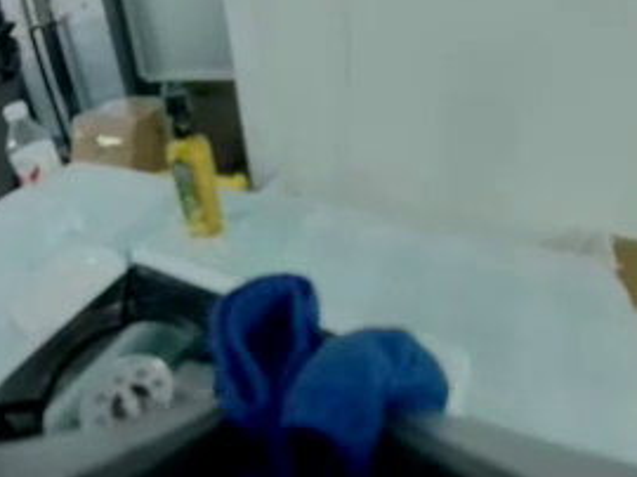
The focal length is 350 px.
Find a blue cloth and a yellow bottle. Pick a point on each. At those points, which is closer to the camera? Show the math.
Blue cloth: at (305, 400), depth ≈ 8.6 cm
Yellow bottle: at (189, 157), depth ≈ 44.0 cm
Comparison: 8.6 < 44.0
Closer to the camera: blue cloth
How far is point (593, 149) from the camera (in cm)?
73.4
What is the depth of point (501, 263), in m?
0.407
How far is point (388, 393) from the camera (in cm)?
9.3
